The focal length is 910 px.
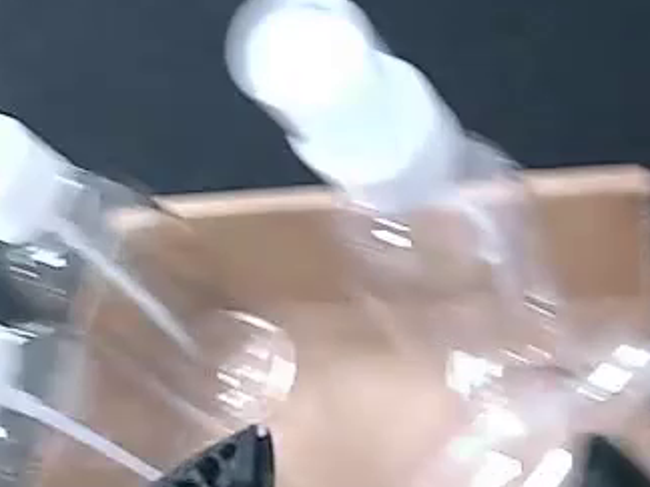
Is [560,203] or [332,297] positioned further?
[332,297]

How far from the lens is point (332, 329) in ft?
0.923

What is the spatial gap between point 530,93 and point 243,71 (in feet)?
0.374

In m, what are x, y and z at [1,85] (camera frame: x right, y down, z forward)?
(-0.142, -0.069, 0.410)

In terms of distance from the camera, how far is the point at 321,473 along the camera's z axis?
10.24 inches

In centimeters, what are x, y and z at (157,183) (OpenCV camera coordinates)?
(-6.2, -2.2, 34.2)

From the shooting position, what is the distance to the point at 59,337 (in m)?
0.210

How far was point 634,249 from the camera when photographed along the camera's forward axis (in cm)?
22.1

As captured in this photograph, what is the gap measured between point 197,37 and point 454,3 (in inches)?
4.23

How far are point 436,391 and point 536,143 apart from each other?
8.3cm

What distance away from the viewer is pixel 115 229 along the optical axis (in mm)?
226

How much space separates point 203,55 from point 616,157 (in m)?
0.171

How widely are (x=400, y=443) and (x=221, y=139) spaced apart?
0.459 ft

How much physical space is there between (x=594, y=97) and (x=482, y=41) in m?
0.047

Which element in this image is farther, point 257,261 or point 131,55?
point 131,55

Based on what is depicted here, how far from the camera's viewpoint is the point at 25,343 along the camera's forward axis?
197 mm

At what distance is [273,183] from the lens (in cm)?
31.7

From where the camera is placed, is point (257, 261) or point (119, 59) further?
point (119, 59)

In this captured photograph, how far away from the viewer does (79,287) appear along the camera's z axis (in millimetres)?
222

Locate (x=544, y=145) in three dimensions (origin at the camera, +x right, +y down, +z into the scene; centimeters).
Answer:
(6.7, -3.0, 27.7)

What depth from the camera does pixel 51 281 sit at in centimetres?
21.8

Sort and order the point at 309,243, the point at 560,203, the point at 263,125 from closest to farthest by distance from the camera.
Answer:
the point at 560,203
the point at 309,243
the point at 263,125

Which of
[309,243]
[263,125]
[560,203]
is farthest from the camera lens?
[263,125]
